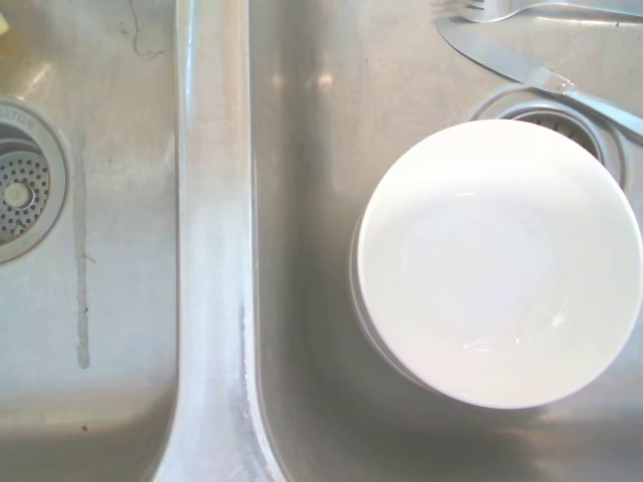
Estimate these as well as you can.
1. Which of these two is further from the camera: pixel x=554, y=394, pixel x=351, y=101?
Pixel x=351, y=101.
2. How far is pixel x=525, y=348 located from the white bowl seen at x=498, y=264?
0.047m.
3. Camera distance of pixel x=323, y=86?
0.413m.
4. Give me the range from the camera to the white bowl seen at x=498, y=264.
0.329m.
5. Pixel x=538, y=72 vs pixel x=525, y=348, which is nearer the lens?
Pixel x=525, y=348.
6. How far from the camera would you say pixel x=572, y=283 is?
0.322m.
